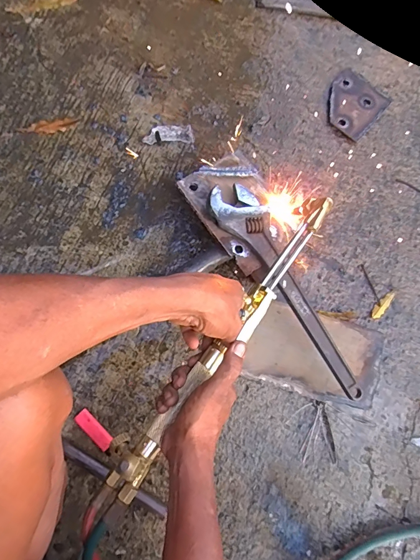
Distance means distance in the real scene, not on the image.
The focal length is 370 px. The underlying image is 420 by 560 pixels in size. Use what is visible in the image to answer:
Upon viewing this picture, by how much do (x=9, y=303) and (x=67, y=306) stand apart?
39 millimetres

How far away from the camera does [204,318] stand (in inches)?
14.29

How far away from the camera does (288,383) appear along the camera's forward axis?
58.4 centimetres

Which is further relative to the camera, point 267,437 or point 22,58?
point 22,58

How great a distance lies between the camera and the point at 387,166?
0.69 m

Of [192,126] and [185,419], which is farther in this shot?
[192,126]

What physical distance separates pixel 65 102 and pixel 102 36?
0.16m

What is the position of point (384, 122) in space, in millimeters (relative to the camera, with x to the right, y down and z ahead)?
(329, -298, 700)

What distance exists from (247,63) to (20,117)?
43.5 centimetres

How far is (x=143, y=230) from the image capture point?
0.64m

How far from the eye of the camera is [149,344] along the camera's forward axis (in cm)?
59.4

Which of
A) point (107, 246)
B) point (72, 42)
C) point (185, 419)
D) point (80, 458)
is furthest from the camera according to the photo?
point (72, 42)

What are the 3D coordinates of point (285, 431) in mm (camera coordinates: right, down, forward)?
(118, 236, 578)

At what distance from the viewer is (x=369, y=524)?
550 mm

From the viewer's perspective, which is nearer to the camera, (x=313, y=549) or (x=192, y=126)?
(x=313, y=549)

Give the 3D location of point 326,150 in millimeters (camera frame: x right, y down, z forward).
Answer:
(218, -241, 689)

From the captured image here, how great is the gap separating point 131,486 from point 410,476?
43.1 centimetres

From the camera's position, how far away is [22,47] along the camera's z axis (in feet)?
2.25

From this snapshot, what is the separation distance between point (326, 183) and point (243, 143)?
0.17 m

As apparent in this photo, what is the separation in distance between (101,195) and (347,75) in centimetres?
52.5

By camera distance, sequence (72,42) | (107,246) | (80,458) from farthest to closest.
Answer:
(72,42)
(107,246)
(80,458)

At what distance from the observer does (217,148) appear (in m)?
0.68

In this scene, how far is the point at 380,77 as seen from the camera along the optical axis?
723 millimetres
